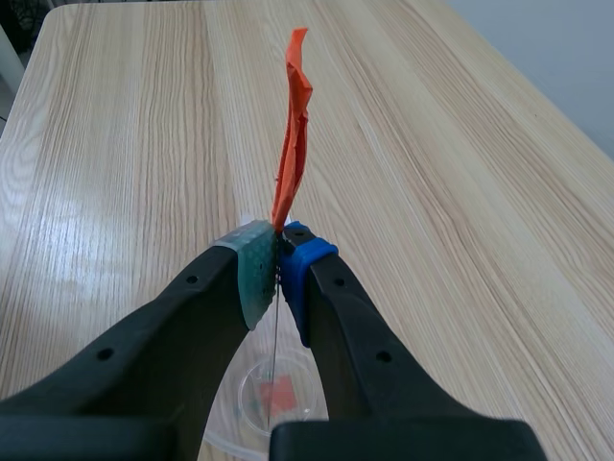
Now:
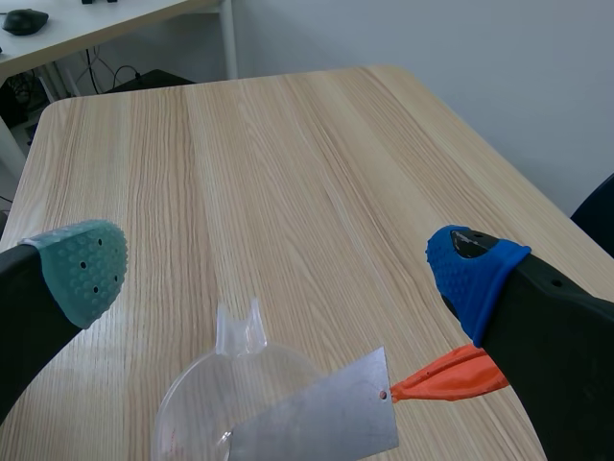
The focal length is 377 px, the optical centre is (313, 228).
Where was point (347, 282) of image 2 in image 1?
[379, 215]
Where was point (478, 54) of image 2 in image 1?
out of view
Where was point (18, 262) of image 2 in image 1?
on the gripper
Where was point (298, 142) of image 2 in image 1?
[328, 68]
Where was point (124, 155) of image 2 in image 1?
[136, 67]
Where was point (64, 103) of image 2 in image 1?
[70, 8]
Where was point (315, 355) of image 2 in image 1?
hidden
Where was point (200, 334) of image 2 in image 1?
hidden
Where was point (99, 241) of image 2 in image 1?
on the gripper
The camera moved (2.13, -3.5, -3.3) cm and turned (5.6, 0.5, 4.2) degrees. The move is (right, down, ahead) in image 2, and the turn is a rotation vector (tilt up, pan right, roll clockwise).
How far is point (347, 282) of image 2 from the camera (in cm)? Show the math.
In image 1: (379, 215)
Lens distortion: small
Corrected for the turn = (379, 215) rotated by (-5.6, -0.5, -4.2) degrees = (376, 247)
Disparity in y = 247 - 282 = -35 px
Pixels from centre = 247 - 228 = 19 px
Depth = (focal length * move down - pixels from centre * move ahead) / disparity = (377 * (-3.5) - 19 * (-3.3)) / (-35) = (-1319.5 - (-62.7)) / (-35) = -1256.8 / (-35) = 35.9 cm
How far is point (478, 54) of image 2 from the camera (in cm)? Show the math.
In image 1: out of view, so can't triangulate
Estimated depth ≈ 76.9 cm
